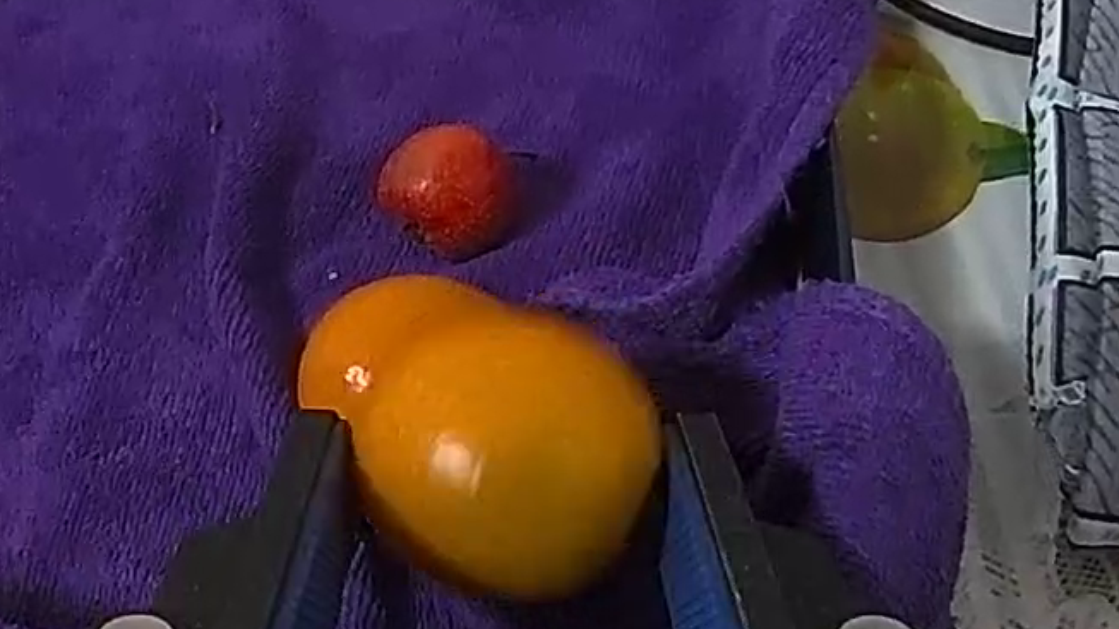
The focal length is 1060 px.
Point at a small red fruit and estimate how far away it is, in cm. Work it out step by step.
Position in the image: (446, 187)
Edges: (400, 144), (502, 230)
Apparent size = √((502 - 400)² + (230 - 144)²) = 133 px
Real size ≈ 2.2 cm
Distance = focal length · real size / apparent size = 1060 · 2.2 / 133 = 17.5 cm
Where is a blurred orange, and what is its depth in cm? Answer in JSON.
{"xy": [511, 475], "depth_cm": 10.0}
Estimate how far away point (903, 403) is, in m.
0.115
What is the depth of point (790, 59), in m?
0.166
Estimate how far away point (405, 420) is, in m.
0.105
